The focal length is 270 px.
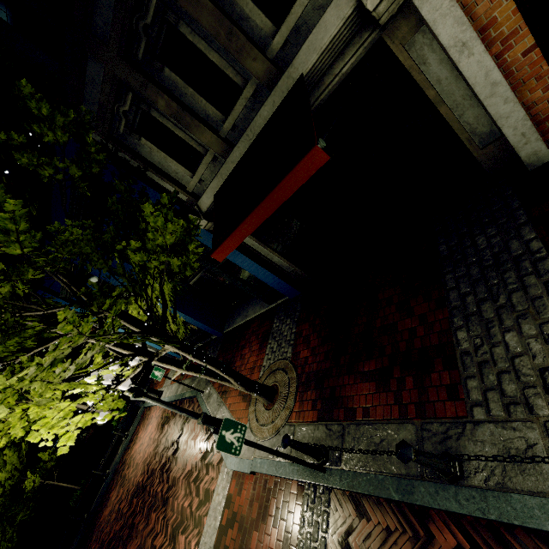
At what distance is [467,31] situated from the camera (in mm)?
3281

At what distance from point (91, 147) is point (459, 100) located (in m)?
5.66

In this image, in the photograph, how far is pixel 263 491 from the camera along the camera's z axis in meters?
5.33

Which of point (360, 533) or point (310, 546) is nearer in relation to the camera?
point (360, 533)

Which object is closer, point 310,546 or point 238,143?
point 310,546

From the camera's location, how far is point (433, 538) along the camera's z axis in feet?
9.87

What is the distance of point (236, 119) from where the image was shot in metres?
5.05

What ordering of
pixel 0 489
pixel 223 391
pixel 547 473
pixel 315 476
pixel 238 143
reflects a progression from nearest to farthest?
pixel 547 473 < pixel 315 476 < pixel 238 143 < pixel 223 391 < pixel 0 489

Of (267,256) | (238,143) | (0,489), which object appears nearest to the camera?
(238,143)

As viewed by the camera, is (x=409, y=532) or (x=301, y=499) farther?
(x=301, y=499)

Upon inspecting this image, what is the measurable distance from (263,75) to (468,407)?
5428 millimetres

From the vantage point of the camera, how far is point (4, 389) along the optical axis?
14.0 feet

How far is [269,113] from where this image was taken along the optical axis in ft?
14.9

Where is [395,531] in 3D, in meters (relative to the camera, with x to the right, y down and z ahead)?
(1.46, 3.10, 3.31)

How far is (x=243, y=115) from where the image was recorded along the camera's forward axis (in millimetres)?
5043

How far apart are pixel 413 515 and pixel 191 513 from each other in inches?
238

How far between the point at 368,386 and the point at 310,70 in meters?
4.94

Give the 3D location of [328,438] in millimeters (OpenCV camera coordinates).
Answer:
(901, 2761, 4613)

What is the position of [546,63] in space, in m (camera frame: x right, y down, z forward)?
(3.43, -2.65, 3.45)

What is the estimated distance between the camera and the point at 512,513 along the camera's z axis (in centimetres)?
254

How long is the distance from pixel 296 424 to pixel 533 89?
21.1 feet

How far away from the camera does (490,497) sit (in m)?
2.71

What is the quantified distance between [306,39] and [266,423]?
701 cm
